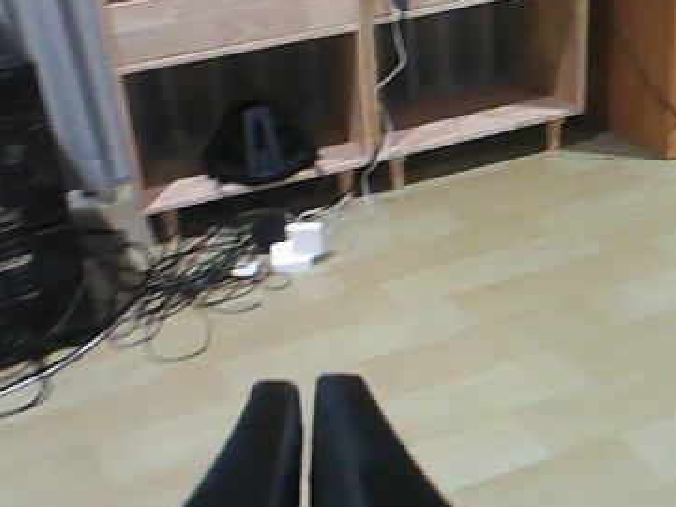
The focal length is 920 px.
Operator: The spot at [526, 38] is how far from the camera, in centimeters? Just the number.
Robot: 262.4
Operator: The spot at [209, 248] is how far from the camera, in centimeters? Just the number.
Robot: 219.3
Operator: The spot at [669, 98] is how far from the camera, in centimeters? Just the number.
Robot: 232.5
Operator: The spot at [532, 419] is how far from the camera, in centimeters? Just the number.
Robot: 156.8
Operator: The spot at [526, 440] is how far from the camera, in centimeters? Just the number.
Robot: 152.6
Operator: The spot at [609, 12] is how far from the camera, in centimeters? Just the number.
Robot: 244.0
